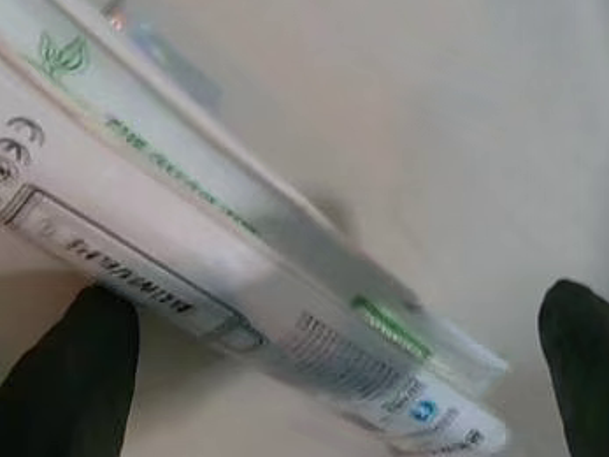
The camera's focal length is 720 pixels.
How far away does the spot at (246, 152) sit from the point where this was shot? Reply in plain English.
The spot at (246, 152) is at a depth of 10.6 cm.
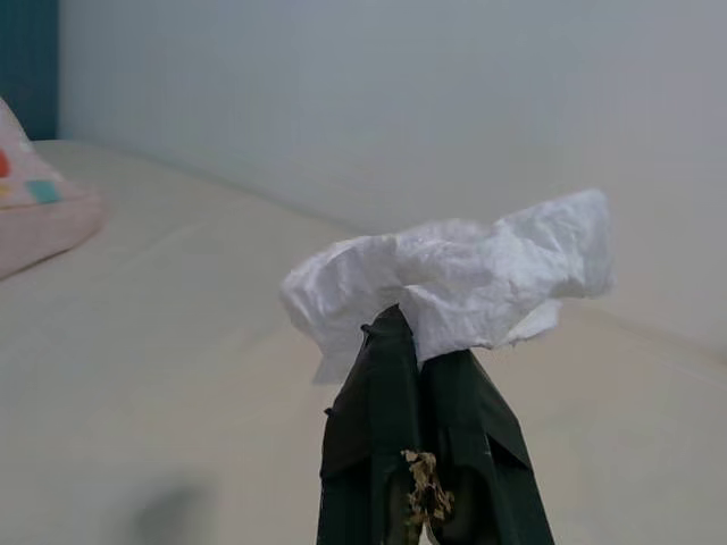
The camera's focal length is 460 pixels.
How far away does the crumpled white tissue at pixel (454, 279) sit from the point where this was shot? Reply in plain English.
The crumpled white tissue at pixel (454, 279) is at a depth of 8.8 cm.
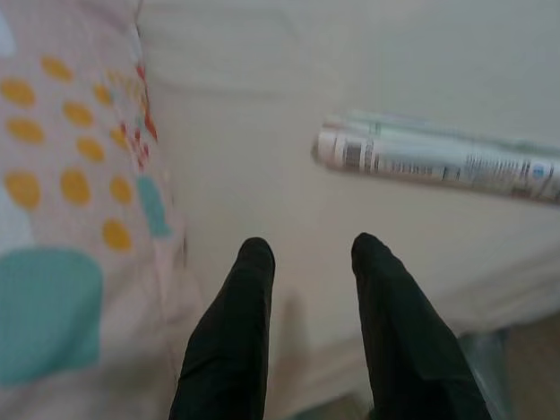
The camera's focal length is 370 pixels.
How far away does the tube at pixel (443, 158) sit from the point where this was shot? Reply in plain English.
The tube at pixel (443, 158) is at a depth of 20.6 cm.
